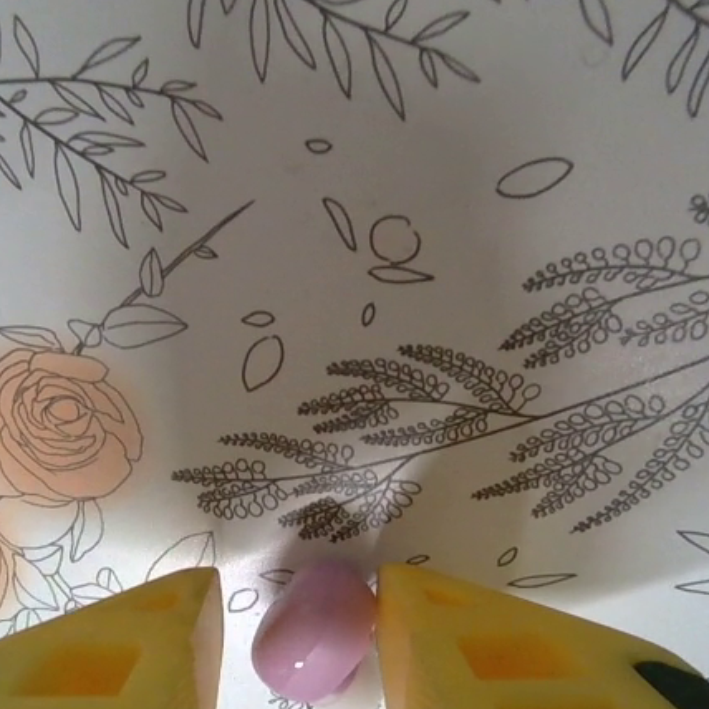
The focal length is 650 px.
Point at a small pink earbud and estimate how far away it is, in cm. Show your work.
Position in the image: (312, 643)
Edges: (273, 692), (363, 573)
Apparent size = √((363 - 273)² + (692 - 573)²) = 149 px
True size ≈ 2.1 cm
Depth = focal length × true size / apparent size = 650 × 2.1 / 149 = 9.2 cm
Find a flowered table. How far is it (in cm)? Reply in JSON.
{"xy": [453, 201], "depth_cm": 7.3}
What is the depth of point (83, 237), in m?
0.08
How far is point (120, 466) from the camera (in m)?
0.10
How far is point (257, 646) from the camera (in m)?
0.09
